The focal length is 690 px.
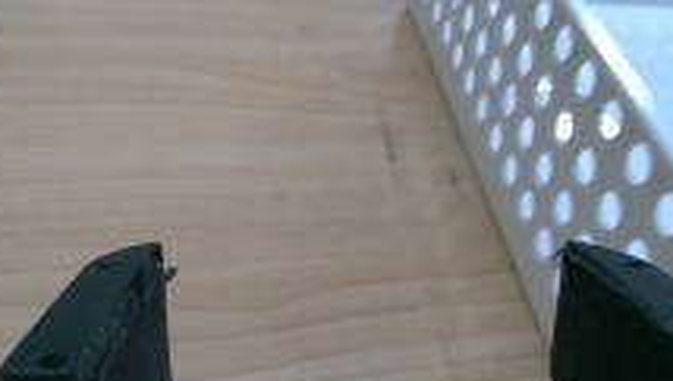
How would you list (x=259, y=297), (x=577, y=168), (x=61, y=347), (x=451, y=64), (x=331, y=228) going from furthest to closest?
(x=451, y=64) > (x=331, y=228) > (x=259, y=297) > (x=577, y=168) > (x=61, y=347)

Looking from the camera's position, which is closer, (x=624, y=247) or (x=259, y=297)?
(x=624, y=247)

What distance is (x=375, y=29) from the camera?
30.9 centimetres

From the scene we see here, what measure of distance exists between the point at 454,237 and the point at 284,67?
10.2 cm

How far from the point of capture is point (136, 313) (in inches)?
3.20

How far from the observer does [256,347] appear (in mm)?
190

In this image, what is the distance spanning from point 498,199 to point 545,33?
6.2 centimetres

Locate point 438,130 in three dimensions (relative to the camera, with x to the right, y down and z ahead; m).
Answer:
(0.038, -0.022, 0.267)

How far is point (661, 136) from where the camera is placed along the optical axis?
5.68 inches

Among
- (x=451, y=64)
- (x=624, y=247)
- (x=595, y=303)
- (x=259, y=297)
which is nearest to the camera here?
(x=595, y=303)

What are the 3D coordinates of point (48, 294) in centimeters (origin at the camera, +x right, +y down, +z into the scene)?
(-8.4, 3.0, 19.1)

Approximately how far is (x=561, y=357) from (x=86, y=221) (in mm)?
159

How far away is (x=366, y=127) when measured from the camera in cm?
26.3

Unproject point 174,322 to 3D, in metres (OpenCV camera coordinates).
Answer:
(-0.047, 0.038, 0.191)

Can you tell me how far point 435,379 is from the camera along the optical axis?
0.19m

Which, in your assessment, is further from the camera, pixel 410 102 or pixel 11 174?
pixel 410 102

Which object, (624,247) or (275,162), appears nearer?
(624,247)

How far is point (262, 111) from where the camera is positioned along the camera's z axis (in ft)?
0.85

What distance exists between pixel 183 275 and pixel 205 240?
0.01 metres

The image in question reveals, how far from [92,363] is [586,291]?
0.06 meters

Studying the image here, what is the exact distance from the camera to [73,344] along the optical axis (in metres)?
0.07

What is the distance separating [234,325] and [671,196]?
11.6 centimetres

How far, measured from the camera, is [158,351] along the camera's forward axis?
0.09 meters
